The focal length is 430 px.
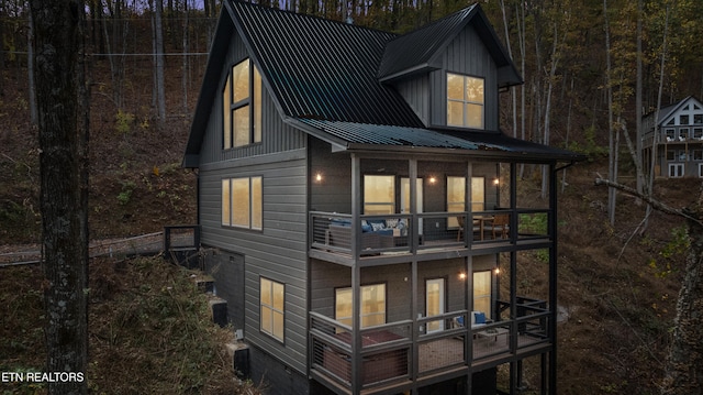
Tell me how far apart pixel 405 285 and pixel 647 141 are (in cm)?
3696

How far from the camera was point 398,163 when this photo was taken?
12484 millimetres

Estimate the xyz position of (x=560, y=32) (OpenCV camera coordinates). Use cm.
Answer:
(1440, -1134, 2966)

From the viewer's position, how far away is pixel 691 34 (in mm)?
26125

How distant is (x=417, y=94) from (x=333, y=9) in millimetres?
24913

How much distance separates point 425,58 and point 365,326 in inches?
304

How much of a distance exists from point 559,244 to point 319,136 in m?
19.3

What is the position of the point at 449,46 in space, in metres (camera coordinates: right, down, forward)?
(3.05, -4.68, 13.39)

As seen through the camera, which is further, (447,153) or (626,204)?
(626,204)

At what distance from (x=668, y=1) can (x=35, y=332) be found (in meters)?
31.5

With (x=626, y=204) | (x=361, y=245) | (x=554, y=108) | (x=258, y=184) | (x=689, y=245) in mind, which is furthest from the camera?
(x=554, y=108)

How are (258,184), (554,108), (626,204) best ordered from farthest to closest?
1. (554,108)
2. (626,204)
3. (258,184)

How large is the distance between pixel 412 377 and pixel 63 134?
27.1 feet

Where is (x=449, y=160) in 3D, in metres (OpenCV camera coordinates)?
(2.49, -0.95, 10.91)

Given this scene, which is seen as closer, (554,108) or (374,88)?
(374,88)

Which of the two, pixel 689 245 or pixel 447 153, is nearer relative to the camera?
pixel 689 245

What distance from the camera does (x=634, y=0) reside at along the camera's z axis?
976 inches

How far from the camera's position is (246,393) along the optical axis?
1127cm

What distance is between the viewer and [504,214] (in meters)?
12.3

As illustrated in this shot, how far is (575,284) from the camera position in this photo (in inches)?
826

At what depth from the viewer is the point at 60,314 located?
5.95 metres

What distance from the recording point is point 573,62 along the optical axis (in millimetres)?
40469

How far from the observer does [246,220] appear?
46.3 ft
